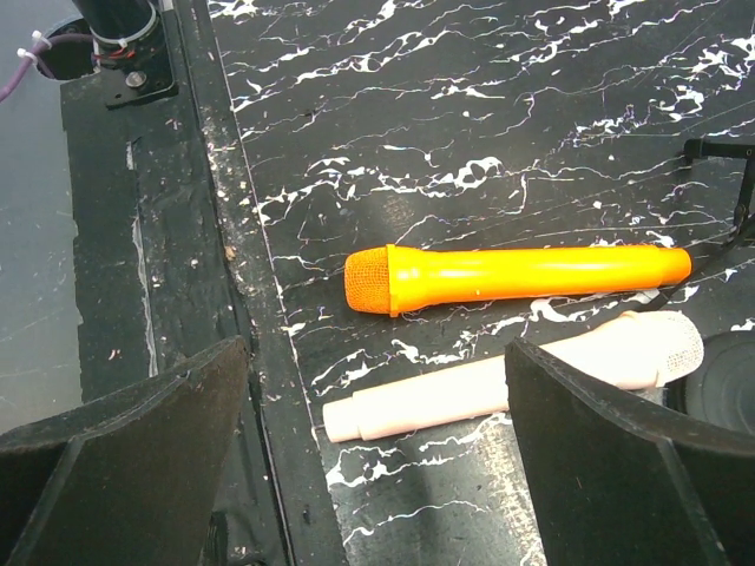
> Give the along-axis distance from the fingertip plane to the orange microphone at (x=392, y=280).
114 mm
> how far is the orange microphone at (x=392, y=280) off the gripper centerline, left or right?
10 mm right
